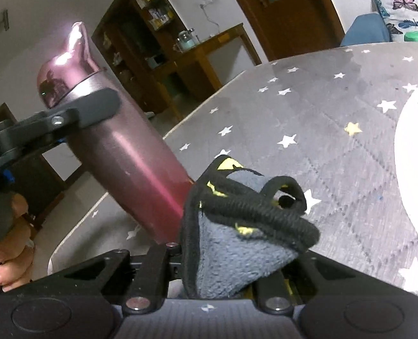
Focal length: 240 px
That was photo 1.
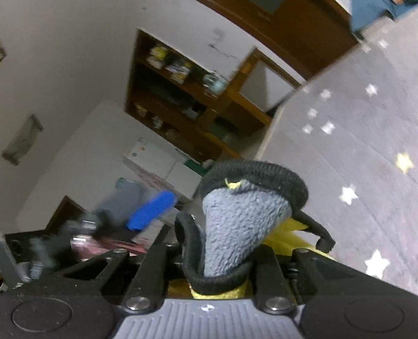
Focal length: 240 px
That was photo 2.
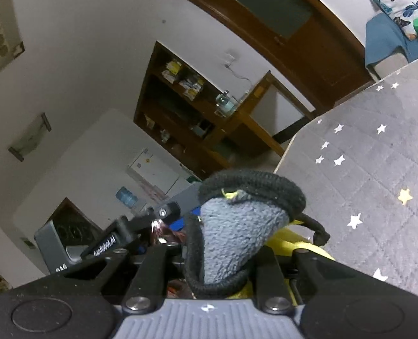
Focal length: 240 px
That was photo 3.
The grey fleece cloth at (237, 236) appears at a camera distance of 2.7 inches.
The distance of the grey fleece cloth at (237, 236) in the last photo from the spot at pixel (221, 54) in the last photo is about 108.9 inches.
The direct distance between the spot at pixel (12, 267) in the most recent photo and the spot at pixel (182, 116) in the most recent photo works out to 169.3 inches.
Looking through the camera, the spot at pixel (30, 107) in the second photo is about 96.1 inches away.
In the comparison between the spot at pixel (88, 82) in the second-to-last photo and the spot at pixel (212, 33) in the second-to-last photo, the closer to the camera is the spot at pixel (212, 33) in the second-to-last photo.
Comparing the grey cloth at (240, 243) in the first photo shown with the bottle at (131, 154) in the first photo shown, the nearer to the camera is the grey cloth.
